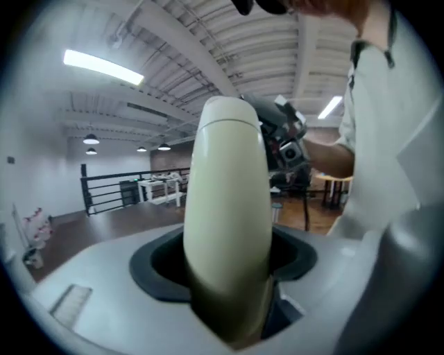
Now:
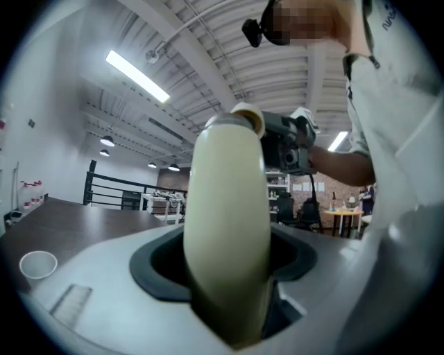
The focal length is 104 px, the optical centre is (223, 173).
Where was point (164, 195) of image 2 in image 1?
[160, 178]
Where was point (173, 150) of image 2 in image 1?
[160, 129]
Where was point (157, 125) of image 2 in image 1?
[137, 108]
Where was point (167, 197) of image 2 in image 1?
[164, 180]
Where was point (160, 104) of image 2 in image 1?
[135, 86]
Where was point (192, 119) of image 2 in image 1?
[173, 93]
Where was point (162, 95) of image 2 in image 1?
[135, 77]
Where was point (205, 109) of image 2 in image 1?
[186, 80]
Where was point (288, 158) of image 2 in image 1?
moved
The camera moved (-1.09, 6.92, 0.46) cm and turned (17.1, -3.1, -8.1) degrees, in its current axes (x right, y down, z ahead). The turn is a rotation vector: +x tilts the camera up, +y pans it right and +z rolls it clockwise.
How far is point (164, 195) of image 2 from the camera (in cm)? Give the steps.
Same point in image 1: (160, 178)
Lens distortion: too large to triangulate
Depth by eye ≈ 205.0 cm
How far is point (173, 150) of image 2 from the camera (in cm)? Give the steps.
Same point in image 1: (160, 129)
Lens distortion: too large to triangulate
Depth by eye ≈ 448.3 cm
